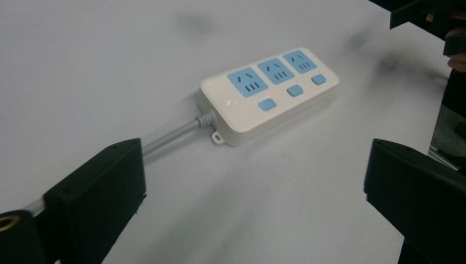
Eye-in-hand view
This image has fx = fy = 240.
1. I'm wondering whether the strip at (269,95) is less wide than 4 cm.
no
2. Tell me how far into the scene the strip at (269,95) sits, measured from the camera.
around 24.9 cm
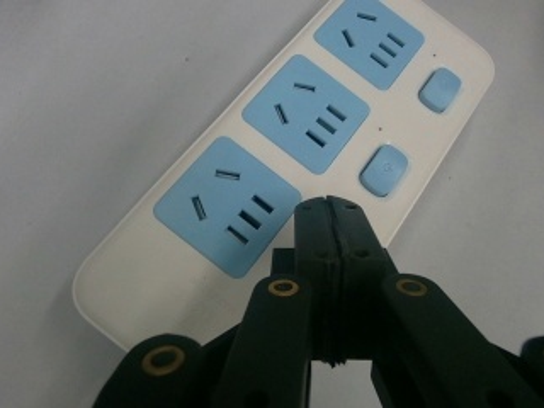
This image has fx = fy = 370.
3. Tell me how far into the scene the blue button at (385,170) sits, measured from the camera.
around 12.6 cm
